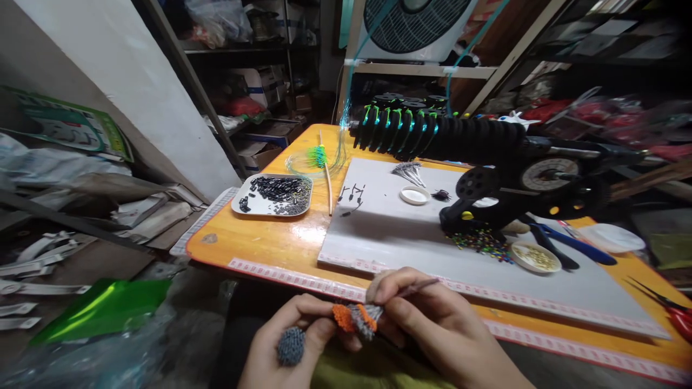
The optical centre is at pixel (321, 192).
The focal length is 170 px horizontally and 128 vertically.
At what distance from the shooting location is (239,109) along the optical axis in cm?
100.5

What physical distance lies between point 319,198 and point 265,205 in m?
0.10

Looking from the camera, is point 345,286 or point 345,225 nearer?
point 345,286

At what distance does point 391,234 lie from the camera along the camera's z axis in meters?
0.27

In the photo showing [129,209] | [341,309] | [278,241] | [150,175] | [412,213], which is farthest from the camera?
[150,175]

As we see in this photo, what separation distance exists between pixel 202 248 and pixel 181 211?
0.75 m

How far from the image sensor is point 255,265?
0.23 meters

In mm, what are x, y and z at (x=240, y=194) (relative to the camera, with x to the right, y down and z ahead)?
(-153, 4, 326)

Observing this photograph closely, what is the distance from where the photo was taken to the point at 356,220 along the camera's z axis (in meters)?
0.28

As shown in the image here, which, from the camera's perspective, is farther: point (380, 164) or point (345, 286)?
point (380, 164)

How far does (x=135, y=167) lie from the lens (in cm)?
67.9

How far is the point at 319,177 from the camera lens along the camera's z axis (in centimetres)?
39.5

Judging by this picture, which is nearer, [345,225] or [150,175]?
[345,225]

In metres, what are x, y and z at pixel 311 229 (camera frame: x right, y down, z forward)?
(-0.015, 0.080, 0.282)

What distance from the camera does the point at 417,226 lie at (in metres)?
0.28

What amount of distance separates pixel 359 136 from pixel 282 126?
4.502ft

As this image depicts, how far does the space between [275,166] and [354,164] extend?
0.19 m

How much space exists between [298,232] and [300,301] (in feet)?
0.44

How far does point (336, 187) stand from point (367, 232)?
145 mm

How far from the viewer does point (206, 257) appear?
0.793 ft

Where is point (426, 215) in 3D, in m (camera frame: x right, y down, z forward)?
(0.184, 0.051, 0.299)

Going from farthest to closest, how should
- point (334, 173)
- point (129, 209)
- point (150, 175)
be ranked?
1. point (150, 175)
2. point (129, 209)
3. point (334, 173)

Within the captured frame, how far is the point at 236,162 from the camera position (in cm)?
99.2
